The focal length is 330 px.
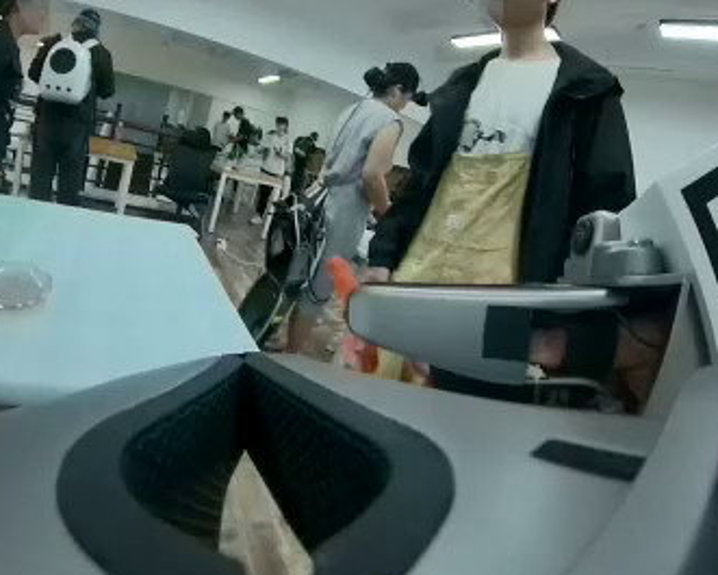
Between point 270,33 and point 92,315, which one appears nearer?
point 92,315

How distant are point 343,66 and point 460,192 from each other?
384.3 centimetres

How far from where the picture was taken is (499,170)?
722 millimetres

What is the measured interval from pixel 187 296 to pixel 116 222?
16.84 inches

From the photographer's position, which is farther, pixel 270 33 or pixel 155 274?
pixel 270 33

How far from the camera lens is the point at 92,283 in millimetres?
503

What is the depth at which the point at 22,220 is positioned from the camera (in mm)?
526

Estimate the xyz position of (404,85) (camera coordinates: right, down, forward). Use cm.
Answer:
(26.7, -90.8, 139.9)

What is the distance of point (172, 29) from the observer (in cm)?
226.4

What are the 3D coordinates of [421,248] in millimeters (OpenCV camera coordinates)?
(153, -91, 831)

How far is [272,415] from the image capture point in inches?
3.86

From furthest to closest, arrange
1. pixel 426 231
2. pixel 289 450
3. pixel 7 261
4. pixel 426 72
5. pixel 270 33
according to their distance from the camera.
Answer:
1. pixel 426 72
2. pixel 270 33
3. pixel 426 231
4. pixel 7 261
5. pixel 289 450

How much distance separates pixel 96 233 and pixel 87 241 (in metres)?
0.065

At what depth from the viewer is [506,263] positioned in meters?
0.736

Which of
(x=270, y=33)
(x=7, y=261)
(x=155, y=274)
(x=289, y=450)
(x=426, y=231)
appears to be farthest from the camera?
(x=270, y=33)

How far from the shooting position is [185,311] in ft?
1.925

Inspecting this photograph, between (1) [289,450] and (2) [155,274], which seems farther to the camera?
(2) [155,274]

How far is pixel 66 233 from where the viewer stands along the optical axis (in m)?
0.590

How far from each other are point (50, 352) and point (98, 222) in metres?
0.568

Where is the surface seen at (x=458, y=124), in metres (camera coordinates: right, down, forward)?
(0.262, -0.374, 0.763)

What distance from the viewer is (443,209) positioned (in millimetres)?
800

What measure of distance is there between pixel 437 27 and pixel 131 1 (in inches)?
151.87
